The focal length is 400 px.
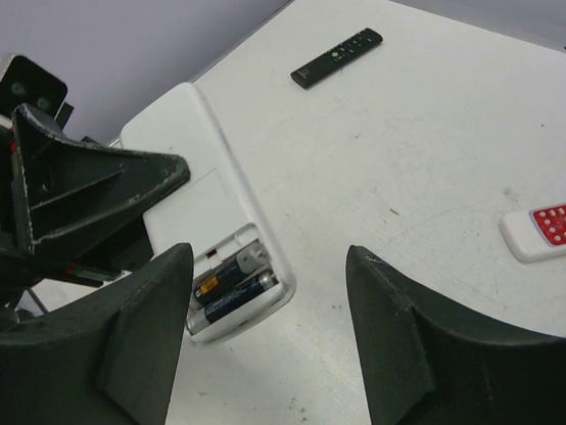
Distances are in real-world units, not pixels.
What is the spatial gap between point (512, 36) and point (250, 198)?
601mm

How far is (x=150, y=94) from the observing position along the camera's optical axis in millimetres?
676

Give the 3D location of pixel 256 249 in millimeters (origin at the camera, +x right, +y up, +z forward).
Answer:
(-11, -15, 169)

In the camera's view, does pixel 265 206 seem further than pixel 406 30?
No

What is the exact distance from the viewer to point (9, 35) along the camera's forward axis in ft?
1.571

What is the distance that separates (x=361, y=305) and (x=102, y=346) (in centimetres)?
7.9

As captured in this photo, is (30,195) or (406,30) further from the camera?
(406,30)

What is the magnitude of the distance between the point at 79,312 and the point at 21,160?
0.160m

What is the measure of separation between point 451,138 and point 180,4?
0.463m

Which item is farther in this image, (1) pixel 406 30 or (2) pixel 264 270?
(1) pixel 406 30

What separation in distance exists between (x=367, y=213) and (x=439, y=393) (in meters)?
0.408

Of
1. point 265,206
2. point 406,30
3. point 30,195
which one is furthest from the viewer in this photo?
point 406,30

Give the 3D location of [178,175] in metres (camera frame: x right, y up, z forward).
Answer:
(-0.049, 0.017, 0.187)

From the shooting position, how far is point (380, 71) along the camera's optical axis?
595 mm

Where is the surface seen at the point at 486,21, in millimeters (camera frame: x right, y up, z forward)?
(318, 297, 620)

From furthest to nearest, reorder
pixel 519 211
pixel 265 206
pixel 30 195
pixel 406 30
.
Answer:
1. pixel 406 30
2. pixel 265 206
3. pixel 519 211
4. pixel 30 195

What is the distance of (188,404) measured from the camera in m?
0.387

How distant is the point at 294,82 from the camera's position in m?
0.612

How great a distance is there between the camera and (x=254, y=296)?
163 millimetres

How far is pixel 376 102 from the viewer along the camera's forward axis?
1.843ft

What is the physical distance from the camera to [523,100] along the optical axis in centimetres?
52.3

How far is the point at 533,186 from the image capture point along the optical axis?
454 millimetres

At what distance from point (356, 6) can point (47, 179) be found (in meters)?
0.645
